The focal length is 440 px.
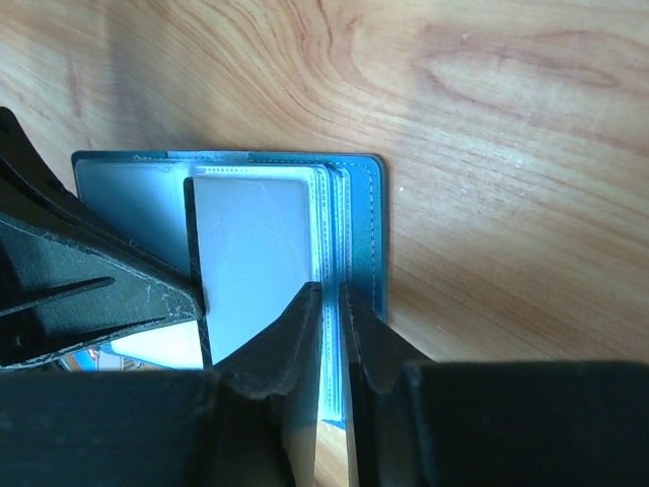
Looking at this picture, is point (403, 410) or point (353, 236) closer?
point (403, 410)

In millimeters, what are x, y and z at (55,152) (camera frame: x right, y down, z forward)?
(-194, -65, 315)

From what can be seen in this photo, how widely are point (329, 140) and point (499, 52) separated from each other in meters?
0.060

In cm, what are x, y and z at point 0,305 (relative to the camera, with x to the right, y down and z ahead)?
(-12.5, 2.4, 17.0)

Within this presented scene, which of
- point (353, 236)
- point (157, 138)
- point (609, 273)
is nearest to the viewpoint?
point (609, 273)

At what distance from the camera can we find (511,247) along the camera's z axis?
0.373 feet

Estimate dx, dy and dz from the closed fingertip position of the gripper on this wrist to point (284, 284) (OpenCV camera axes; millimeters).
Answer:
(-12, -2, 9)

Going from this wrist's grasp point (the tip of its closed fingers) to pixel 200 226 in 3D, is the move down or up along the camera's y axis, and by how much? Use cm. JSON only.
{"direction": "up", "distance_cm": 2.4}

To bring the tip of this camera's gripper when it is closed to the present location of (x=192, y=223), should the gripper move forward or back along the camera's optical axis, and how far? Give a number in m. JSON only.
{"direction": "forward", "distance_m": 0.026}

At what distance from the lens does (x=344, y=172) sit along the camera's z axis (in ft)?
0.454

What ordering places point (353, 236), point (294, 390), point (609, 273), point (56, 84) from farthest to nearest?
1. point (56, 84)
2. point (353, 236)
3. point (609, 273)
4. point (294, 390)

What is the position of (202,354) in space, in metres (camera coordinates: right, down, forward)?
(-0.053, 0.048, 0.191)

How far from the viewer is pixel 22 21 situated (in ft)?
0.972

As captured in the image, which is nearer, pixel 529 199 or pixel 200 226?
pixel 529 199

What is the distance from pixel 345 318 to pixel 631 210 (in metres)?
0.072

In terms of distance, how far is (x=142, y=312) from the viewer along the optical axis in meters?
0.176

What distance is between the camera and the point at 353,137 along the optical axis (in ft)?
0.454

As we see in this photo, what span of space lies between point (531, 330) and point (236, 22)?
14.4 centimetres

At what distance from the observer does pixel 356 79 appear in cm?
13.2

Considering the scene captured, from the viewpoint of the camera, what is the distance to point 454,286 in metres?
0.128

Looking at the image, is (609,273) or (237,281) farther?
(237,281)

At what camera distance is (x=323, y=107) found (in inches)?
5.64

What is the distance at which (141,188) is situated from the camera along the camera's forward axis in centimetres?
18.7

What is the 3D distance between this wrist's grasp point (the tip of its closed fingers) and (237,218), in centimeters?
4.2

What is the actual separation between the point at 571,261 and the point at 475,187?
30mm

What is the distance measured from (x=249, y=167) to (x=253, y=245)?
0.028 metres

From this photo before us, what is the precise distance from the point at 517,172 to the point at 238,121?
4.34 inches
